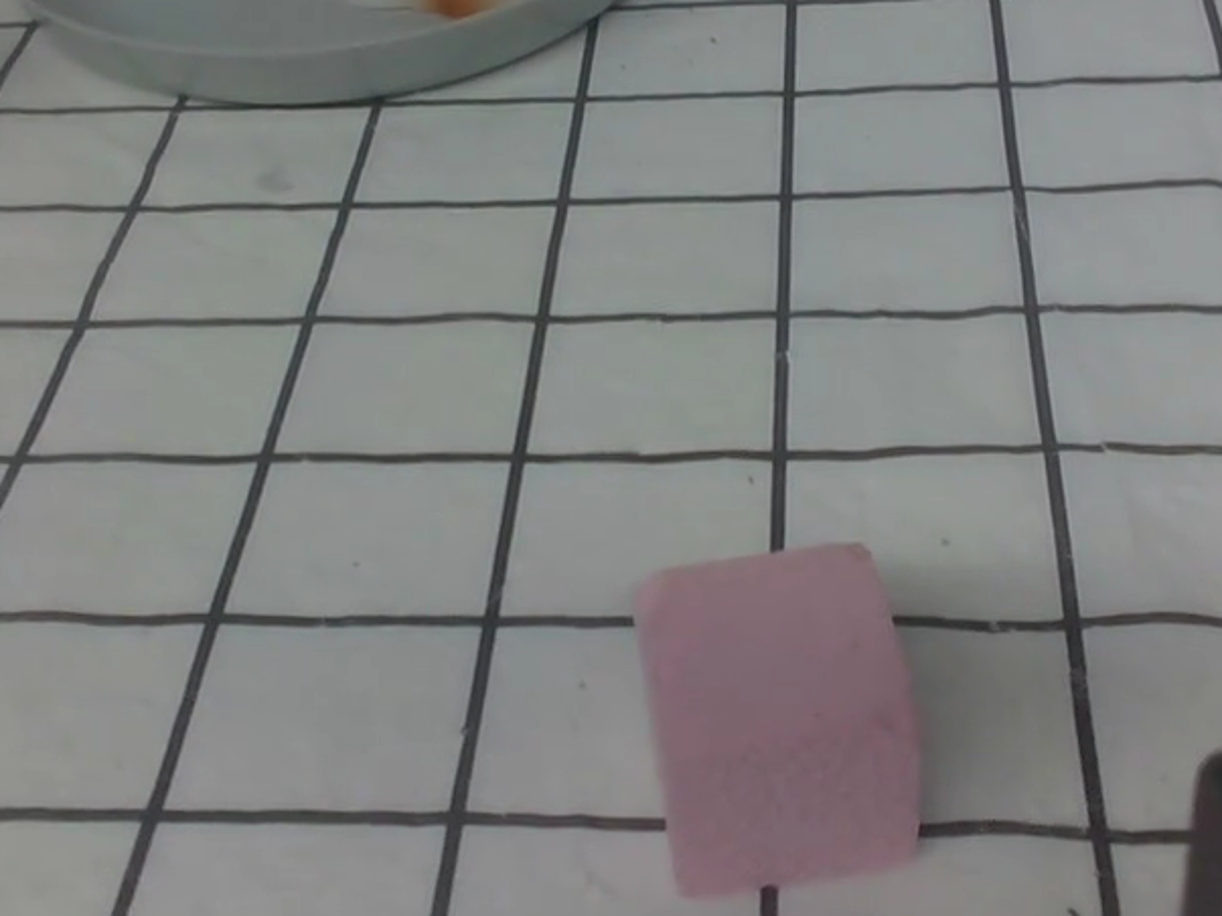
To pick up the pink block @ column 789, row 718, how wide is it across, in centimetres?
3.5
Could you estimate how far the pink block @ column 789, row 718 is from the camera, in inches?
9.7
